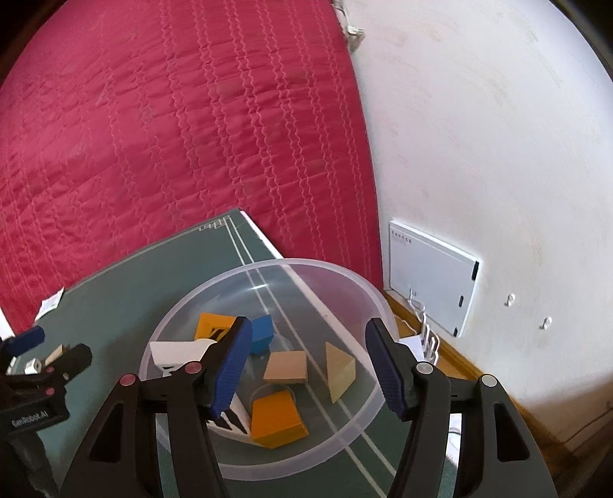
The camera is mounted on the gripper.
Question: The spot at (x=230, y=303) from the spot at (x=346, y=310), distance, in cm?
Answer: About 13.3 centimetres apart.

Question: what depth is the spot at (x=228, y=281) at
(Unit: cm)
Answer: That's 26.6 centimetres.

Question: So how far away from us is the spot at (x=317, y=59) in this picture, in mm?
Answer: 562 millimetres, roughly.

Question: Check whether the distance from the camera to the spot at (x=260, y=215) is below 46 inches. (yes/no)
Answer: Yes

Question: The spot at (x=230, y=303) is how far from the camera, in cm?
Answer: Its depth is about 26.2 centimetres.

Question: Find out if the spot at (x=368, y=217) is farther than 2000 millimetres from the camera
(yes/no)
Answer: No

